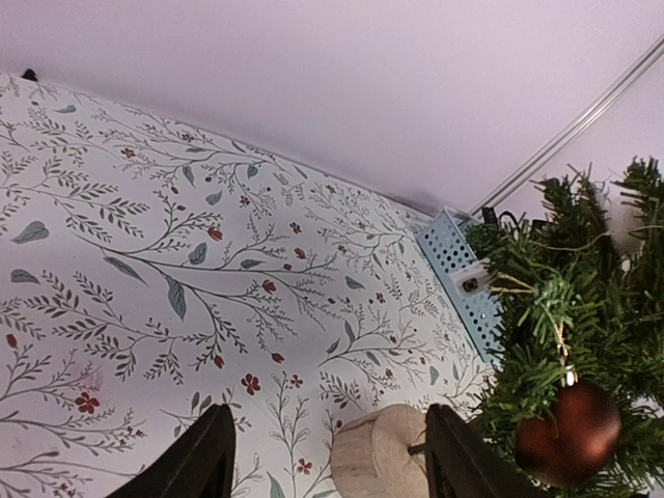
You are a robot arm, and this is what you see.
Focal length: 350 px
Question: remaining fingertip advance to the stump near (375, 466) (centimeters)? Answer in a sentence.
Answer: Projected onto the approach axis, the distance from the fingertips to the stump near (375, 466) comes to 7.0 centimeters.

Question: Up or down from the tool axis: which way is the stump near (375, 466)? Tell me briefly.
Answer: It's down.

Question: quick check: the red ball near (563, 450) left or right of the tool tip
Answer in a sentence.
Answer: To reach the red ball near (563, 450), the hand has to go right.

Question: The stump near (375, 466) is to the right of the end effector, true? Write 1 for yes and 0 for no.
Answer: 1

